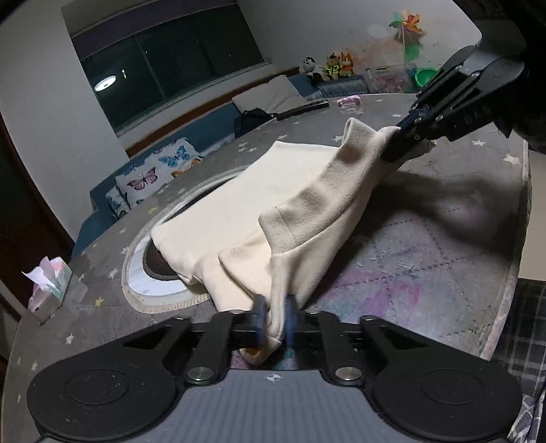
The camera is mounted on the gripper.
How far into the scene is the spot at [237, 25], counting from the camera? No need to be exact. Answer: about 2.3 m
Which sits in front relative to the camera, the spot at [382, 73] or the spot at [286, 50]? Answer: the spot at [382, 73]
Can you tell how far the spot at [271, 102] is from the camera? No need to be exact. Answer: about 2.0 m
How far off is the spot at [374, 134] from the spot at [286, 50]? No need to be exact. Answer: about 3.0 m
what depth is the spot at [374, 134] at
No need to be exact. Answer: about 0.2 m
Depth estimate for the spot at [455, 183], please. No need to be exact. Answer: about 0.2 m
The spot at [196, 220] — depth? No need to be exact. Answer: about 0.4 m
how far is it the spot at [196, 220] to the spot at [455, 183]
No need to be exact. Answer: about 0.3 m
